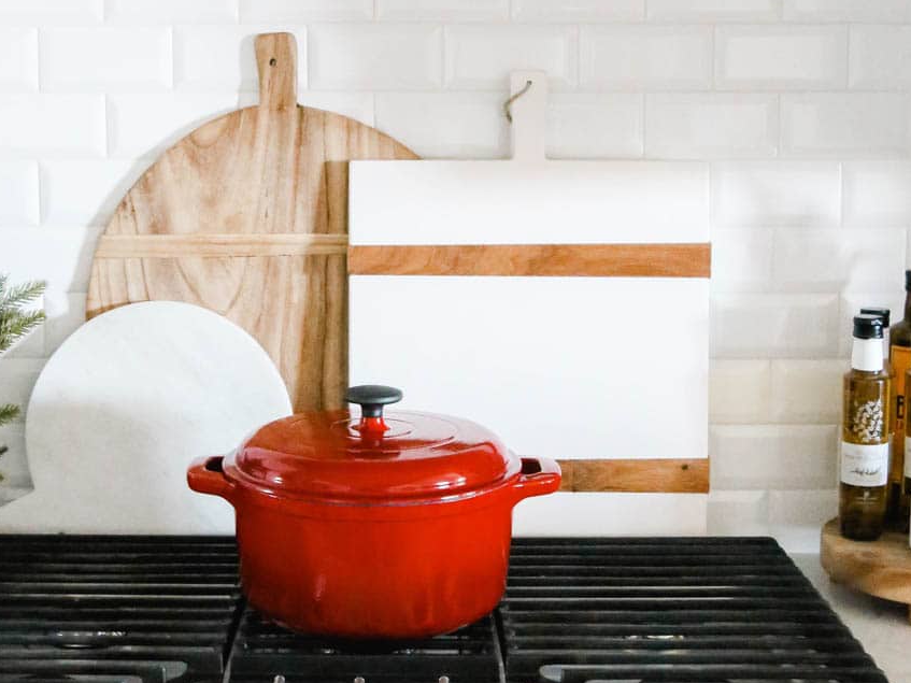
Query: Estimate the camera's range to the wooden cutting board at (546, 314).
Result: 2.18 metres
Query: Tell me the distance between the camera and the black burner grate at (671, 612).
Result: 1.92 metres
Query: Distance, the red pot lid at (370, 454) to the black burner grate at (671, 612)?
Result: 0.35 metres
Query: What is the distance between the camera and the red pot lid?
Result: 1.82 metres
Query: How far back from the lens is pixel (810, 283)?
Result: 2.23 metres
